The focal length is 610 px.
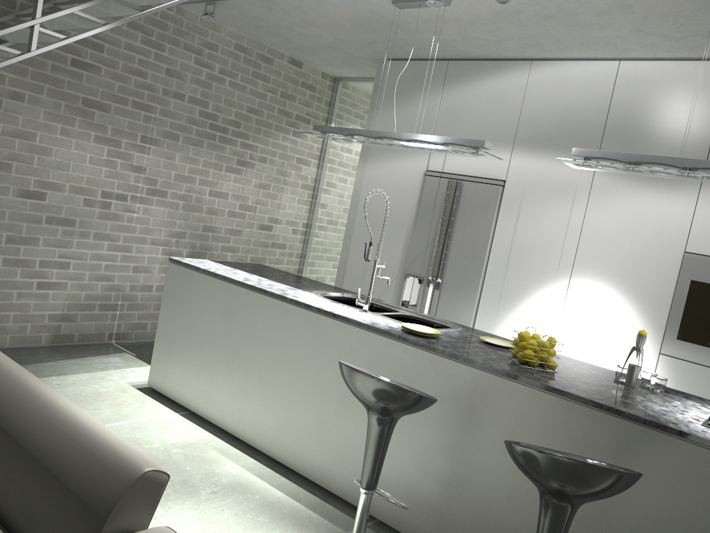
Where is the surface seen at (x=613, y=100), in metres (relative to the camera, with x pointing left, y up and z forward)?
(-1.86, 1.19, 4.42)

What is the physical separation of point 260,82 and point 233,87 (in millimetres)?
348

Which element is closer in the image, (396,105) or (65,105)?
(65,105)

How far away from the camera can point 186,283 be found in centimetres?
429

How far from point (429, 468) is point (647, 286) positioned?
220cm

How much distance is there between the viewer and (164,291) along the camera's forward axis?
4.44 m

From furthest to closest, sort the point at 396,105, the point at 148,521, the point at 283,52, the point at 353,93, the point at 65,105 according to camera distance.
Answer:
the point at 353,93
the point at 283,52
the point at 396,105
the point at 65,105
the point at 148,521

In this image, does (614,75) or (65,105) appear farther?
(65,105)

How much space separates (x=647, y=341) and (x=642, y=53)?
6.48ft

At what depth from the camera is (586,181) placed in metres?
4.51

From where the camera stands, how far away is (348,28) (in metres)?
4.98

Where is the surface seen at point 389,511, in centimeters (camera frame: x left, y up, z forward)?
(-18, -126, 315)

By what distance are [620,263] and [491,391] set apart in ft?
6.64

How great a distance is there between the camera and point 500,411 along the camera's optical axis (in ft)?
9.21

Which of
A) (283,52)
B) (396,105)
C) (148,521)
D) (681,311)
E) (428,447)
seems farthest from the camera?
(283,52)

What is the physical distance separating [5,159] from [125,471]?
11.7 ft

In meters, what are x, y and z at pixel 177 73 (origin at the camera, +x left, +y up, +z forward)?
(1.56, 1.70, 5.40)

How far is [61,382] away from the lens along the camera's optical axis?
4274 mm

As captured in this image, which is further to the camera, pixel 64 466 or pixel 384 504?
pixel 384 504

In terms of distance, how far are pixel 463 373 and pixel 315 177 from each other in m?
4.47

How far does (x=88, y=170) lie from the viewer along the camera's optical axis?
4.97 metres

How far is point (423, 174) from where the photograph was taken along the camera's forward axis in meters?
5.38

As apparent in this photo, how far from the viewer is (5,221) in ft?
15.0
